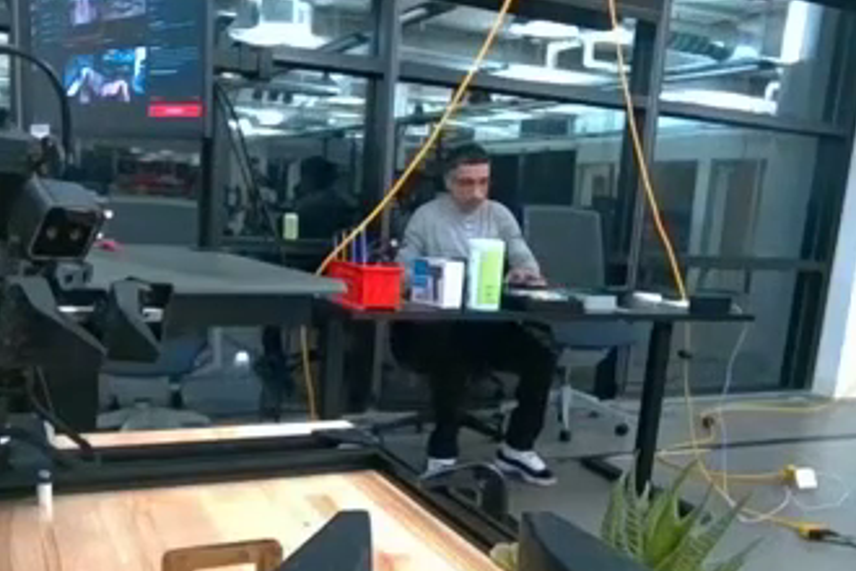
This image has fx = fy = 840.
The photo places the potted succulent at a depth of 0.43 m.
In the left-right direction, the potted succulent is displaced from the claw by 0.13 m to the right.
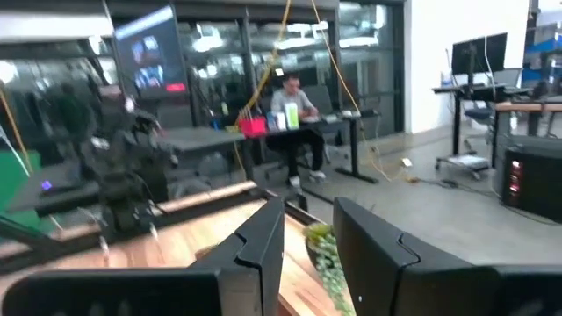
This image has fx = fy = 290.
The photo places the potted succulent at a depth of 0.48 m.
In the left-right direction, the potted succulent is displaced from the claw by 0.04 m to the right.
